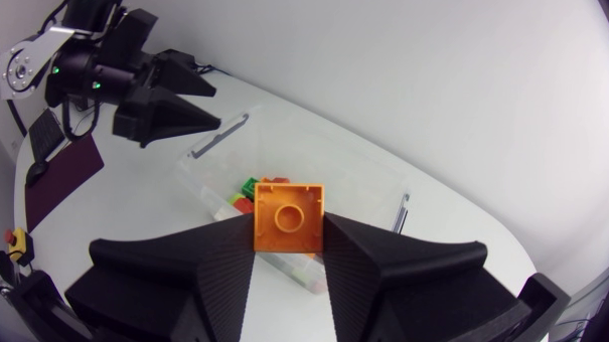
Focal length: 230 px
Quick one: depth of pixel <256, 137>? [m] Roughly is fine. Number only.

0.39

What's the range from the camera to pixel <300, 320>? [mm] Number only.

309

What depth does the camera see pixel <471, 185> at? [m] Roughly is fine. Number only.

0.51

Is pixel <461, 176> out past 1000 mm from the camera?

no

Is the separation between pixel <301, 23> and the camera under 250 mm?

no

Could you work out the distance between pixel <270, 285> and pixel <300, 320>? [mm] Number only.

78

